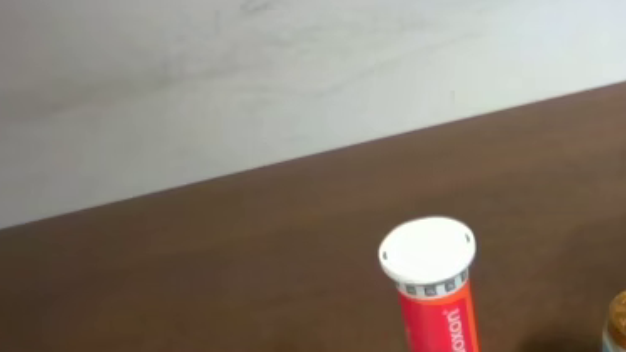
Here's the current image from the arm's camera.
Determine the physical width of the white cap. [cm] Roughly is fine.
That'd be about 3 cm.
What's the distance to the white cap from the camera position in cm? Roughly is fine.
The white cap sits about 18 cm away.
